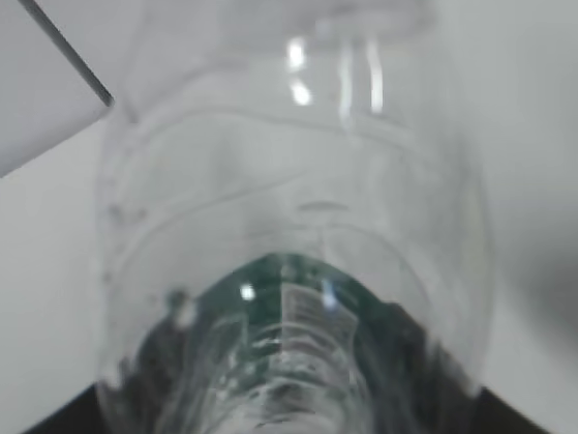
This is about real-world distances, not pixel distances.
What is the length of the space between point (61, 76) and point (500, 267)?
0.31 metres

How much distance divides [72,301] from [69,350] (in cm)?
3.0

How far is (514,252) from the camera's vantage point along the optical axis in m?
0.27

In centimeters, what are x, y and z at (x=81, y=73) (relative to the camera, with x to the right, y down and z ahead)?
(-14.9, -10.3, 35.9)

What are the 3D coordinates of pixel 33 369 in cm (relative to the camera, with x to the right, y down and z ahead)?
(-15.0, 8.9, 30.4)

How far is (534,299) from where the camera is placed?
256mm

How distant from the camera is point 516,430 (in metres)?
0.07

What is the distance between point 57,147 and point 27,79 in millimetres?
55

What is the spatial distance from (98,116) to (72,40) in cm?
6.6

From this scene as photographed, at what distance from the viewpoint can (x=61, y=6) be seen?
317 mm

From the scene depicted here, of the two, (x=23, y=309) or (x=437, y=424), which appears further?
(x=23, y=309)

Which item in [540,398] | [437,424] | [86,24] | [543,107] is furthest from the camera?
[86,24]

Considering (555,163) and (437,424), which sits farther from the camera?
(555,163)

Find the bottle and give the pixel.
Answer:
(293,185)

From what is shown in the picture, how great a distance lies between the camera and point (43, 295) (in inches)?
12.80

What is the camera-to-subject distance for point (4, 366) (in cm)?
30.9

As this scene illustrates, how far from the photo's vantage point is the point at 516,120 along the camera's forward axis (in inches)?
11.84

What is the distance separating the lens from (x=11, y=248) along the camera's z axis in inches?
13.72
